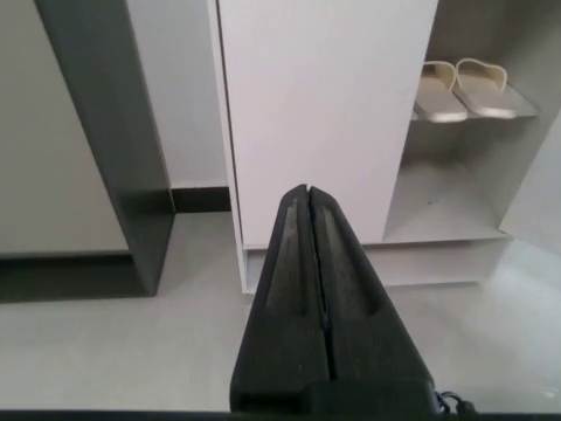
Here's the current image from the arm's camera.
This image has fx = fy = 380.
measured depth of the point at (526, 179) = 61.6 centimetres
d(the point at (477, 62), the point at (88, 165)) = 63.4 centimetres
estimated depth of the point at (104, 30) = 56.8 centimetres
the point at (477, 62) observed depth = 65.0 centimetres
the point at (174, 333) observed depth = 71.5 centimetres
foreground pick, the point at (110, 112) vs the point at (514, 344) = The point at (110, 112)
